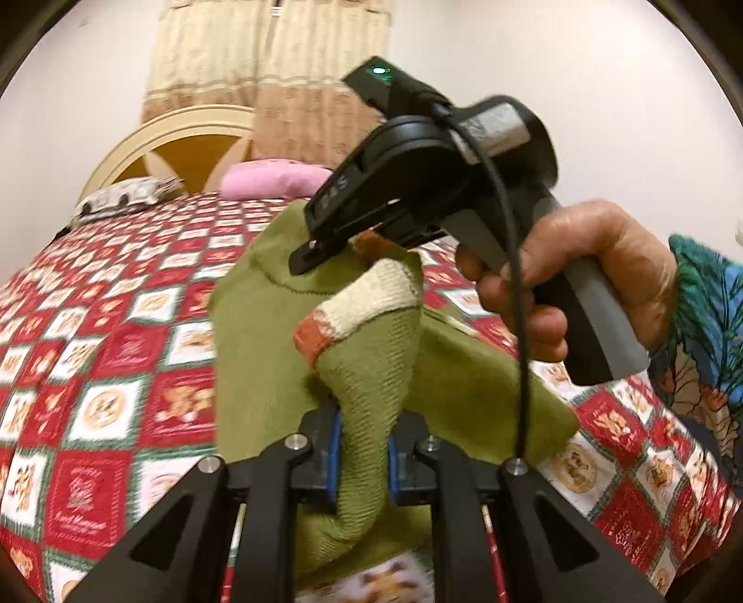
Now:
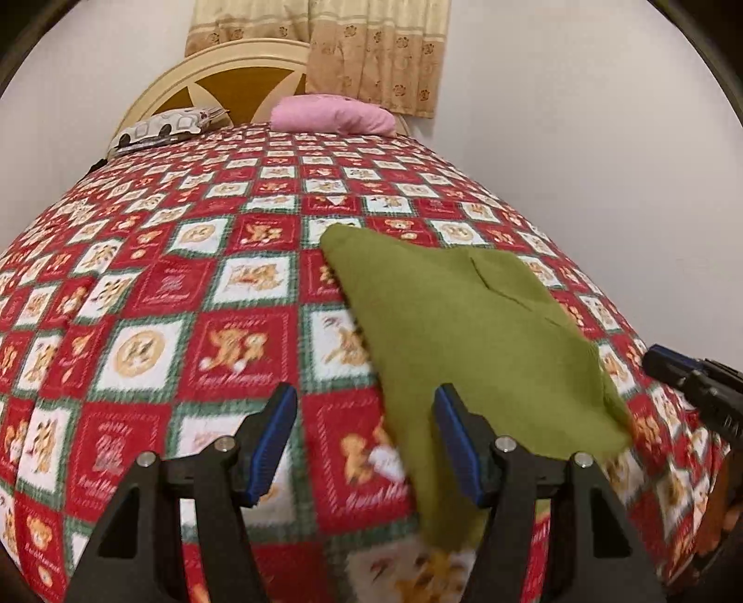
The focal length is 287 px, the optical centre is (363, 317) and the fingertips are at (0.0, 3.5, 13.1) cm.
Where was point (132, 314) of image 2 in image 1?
[98, 375]
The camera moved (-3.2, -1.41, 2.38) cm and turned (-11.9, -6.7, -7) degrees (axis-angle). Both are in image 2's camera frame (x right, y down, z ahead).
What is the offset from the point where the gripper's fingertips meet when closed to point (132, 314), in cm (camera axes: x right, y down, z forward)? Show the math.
In image 1: (98, 375)
Lens distortion: too large to triangulate
Estimated depth ≈ 21.5 cm
Right of the camera ≈ -22.8 cm
Down from the camera ≈ -0.4 cm
Offset = (right, down, depth) − fingertips = (-22.8, -0.4, 21.5) − (0.0, 3.5, 13.1) = (-22.8, -3.9, 8.4) cm
If I closed now, would that point be between the fingertips? no
